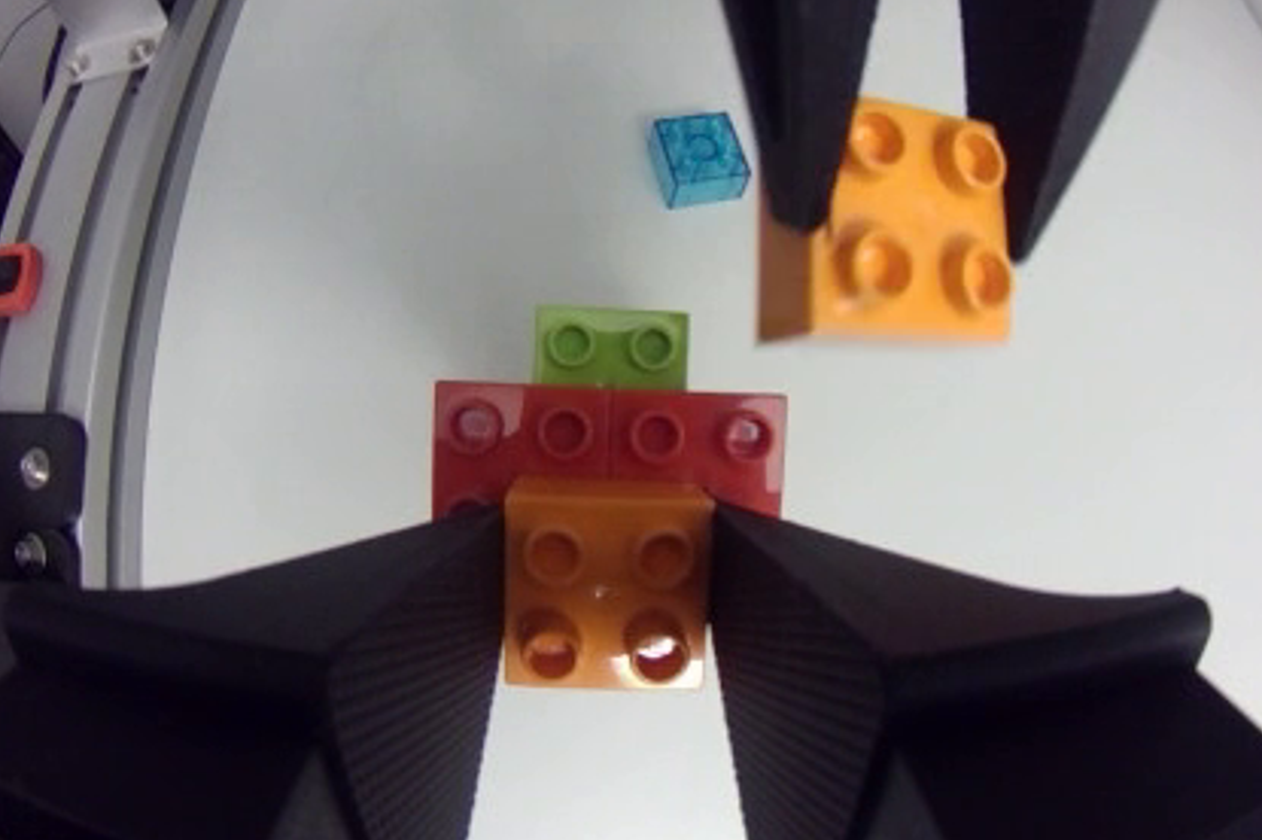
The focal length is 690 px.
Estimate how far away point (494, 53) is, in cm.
29.2
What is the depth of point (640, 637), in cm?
9.9
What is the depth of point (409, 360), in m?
0.242
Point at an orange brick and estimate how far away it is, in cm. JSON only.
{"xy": [898, 275], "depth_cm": 7.9}
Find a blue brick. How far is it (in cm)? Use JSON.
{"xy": [700, 168], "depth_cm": 25.7}
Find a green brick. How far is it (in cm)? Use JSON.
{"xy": [600, 345], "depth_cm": 14.4}
